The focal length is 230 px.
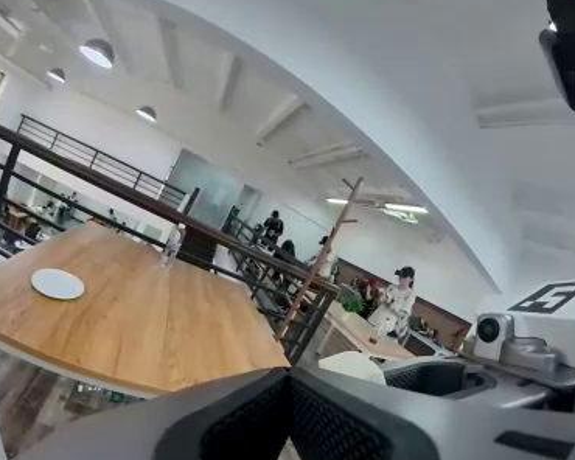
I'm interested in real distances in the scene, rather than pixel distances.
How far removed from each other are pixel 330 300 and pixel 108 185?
5.854ft

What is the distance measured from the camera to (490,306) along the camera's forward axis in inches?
125.63

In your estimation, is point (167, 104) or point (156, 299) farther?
point (167, 104)

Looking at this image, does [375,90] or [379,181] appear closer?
[375,90]

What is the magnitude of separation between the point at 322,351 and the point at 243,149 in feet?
18.658

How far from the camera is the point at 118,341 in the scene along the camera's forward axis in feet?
1.540

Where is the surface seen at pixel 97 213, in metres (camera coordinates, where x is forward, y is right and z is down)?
(1.219, -1.168, -0.123)

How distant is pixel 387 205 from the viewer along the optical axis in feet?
15.348

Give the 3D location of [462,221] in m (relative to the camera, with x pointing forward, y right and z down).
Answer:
(2.228, 1.922, -0.129)

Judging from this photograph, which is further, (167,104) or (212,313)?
(167,104)

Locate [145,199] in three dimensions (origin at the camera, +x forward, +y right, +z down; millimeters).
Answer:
(1308, -864, -197)

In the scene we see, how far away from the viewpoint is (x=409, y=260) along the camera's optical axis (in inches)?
196.63

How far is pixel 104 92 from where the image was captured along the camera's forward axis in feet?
16.220

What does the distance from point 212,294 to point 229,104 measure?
19.902 feet

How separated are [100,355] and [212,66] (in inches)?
217.62

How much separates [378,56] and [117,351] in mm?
2428

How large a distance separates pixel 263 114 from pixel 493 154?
16.107 ft

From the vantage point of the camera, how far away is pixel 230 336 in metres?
0.800

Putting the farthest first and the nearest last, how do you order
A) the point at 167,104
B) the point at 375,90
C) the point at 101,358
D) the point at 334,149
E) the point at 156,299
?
1. the point at 167,104
2. the point at 334,149
3. the point at 375,90
4. the point at 156,299
5. the point at 101,358

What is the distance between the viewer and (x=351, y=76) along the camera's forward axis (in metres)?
1.580

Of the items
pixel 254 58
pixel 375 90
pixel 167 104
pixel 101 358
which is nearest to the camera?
pixel 101 358

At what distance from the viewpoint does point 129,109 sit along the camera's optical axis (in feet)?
17.440

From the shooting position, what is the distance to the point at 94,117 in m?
5.150
